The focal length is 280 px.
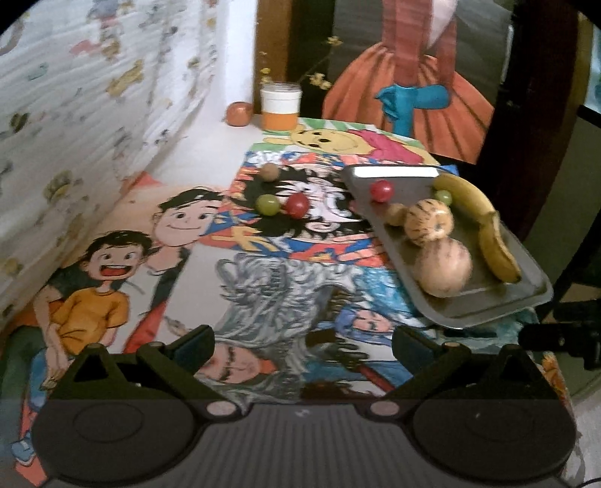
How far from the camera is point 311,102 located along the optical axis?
0.802 meters

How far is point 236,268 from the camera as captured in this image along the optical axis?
238 millimetres

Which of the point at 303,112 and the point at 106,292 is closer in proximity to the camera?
the point at 106,292

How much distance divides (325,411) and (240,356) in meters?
0.134

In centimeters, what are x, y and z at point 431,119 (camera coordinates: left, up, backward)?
(-43.8, 47.7, -79.0)

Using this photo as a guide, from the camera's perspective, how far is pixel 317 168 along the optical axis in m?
0.424

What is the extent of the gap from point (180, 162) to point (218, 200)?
155 millimetres

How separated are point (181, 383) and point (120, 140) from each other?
290 mm

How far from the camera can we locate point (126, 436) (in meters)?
0.042

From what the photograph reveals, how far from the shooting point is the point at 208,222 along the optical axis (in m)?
0.292

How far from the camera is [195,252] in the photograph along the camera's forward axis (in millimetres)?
244

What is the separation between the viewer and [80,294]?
0.190m

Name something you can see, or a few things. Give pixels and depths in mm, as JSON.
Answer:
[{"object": "patterned wall", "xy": [94, 113], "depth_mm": 182}, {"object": "reddish fruit", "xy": [239, 113], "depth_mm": 558}, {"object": "metal tray", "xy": [488, 312], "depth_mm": 211}, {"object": "red grape", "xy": [298, 205], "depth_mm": 298}, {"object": "small brown fruit", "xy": [396, 214], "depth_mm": 306}, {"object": "green grape", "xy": [268, 205], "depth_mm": 301}]

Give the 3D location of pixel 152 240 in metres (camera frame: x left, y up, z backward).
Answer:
(0.159, 0.021, -0.263)

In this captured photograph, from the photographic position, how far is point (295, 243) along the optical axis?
10.97 inches

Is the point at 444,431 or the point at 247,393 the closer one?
the point at 444,431

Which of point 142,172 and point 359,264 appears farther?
point 142,172

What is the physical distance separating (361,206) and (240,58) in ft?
1.723
